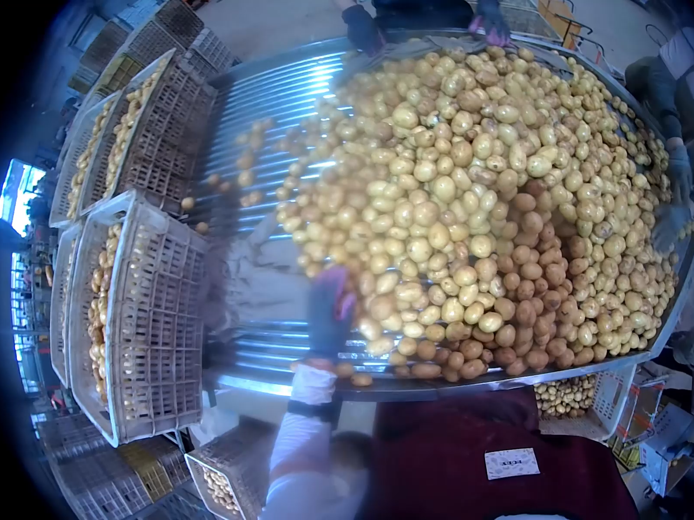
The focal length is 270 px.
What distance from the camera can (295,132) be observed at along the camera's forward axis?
606mm

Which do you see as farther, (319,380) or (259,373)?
(259,373)

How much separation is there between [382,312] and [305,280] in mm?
175

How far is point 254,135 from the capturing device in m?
0.64

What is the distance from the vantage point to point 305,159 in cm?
58.7

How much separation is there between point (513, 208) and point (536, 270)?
12.9 centimetres

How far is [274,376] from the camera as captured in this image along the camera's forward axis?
1.906ft

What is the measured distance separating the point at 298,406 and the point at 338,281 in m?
0.23

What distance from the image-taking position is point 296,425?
0.36 m

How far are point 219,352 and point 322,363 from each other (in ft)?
1.08

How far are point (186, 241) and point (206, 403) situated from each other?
0.54 m

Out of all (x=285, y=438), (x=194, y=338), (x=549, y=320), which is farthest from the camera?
(x=194, y=338)

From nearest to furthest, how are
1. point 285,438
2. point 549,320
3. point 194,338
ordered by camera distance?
point 285,438
point 549,320
point 194,338

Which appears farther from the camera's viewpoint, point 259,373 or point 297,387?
point 259,373

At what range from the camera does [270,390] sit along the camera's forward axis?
0.52 meters

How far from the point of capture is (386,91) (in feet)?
1.62

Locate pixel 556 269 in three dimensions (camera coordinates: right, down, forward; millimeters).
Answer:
(399, 17, 396)

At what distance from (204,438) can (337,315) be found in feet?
6.96

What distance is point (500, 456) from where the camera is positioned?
20.5cm

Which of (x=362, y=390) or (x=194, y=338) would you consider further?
(x=194, y=338)

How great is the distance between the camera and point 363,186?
1.685 feet

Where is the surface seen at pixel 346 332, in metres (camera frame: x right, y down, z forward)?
(-0.003, 0.127, 0.456)

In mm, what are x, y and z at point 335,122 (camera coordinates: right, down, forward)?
(-35, -335, 590)
